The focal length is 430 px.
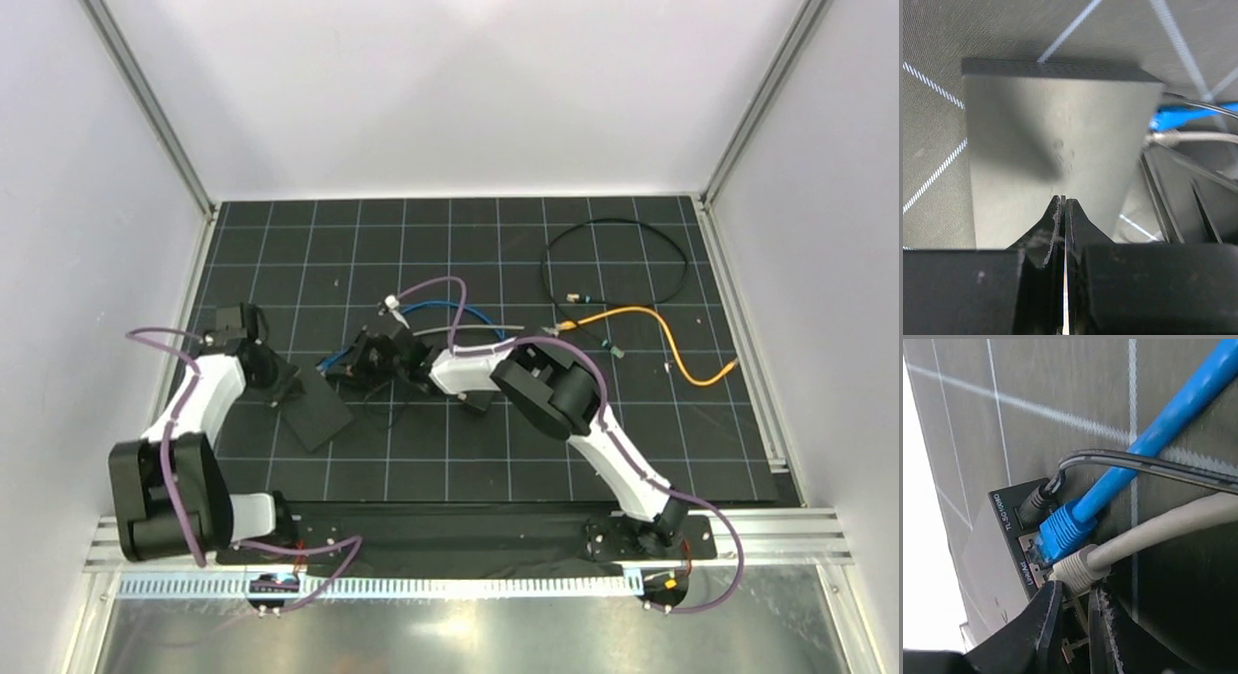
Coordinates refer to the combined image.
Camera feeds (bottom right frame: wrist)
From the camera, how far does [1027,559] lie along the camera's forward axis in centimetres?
15.3

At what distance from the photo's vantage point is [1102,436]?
129 mm

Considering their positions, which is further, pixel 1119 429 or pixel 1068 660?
pixel 1068 660

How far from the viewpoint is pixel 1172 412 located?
93 millimetres

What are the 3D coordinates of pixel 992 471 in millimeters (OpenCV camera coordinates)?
(-42, -18, 238)

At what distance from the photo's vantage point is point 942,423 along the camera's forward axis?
31.6cm

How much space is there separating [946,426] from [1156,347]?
0.24 m

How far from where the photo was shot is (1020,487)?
6.39 inches

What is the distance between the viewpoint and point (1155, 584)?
0.12 meters

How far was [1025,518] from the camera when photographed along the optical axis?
15.6 cm

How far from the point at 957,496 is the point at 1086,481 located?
216mm

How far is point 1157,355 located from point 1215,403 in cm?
2.0

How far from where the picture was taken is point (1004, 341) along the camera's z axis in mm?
176

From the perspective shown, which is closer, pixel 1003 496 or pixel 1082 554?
pixel 1082 554

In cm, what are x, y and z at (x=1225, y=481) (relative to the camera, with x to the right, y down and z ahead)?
(2.9, -0.5, 8.1)

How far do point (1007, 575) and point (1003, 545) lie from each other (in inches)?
0.63

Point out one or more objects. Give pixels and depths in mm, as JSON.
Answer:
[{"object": "black round plug", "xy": [1033, 509], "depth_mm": 153}, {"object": "grey plug", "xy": [1085, 567], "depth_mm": 129}, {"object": "blue plug", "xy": [1066, 530], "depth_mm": 134}]

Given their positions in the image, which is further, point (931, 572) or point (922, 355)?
point (931, 572)
